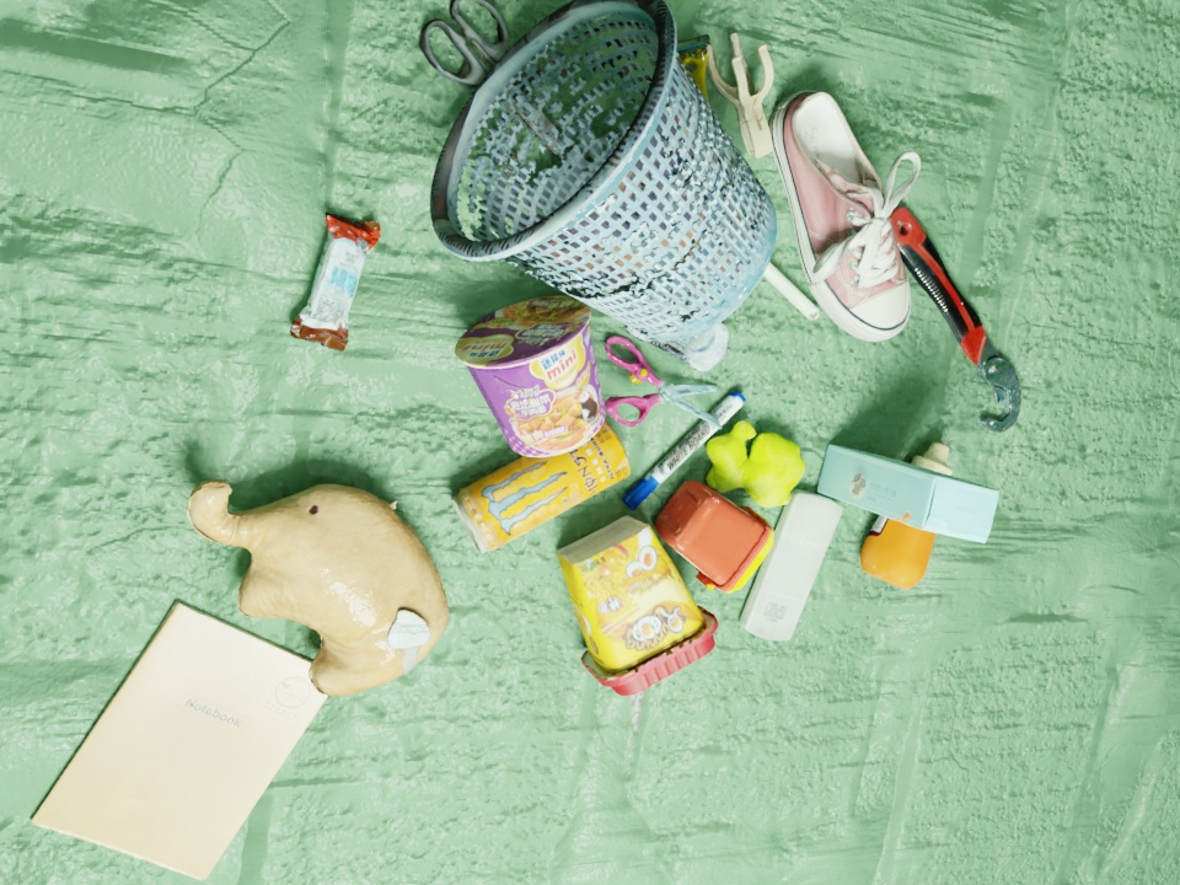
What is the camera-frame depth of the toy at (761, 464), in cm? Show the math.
Edge pixels: (706, 444), (798, 483)
True size across the line of sight: about 9.3 cm
Size in the image = sqrt((798 - 706)^2 + (483 - 444)^2) = 100 px
Focal length: about 1130 px
Depth = focal length * true size / size in the image = 1130 * 9.3 / 100 = 105.1 cm
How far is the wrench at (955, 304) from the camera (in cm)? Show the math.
Edge pixels: (907, 207), (1013, 425)
True size across the line of sight: about 23.8 cm
Size in the image = sqrt((1013 - 907)^2 + (425 - 207)^2) = 242 px
Depth = focal length * true size / size in the image = 1130 * 23.8 / 242 = 111.1 cm
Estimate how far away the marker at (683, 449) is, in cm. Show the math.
Edge pixels: (625, 505), (743, 393)
True size across the line of sight: about 14.8 cm
Size in the image = sqrt((743 - 625)^2 + (505 - 393)^2) = 163 px
Depth = focal length * true size / size in the image = 1130 * 14.8 / 163 = 102.6 cm
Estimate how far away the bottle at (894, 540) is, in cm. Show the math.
Edge pixels: (944, 443), (883, 582)
True size across the line of sight: about 15.0 cm
Size in the image = sqrt((944 - 883)^2 + (582 - 443)^2) = 152 px
Depth = focal length * true size / size in the image = 1130 * 15.0 / 152 = 111.5 cm
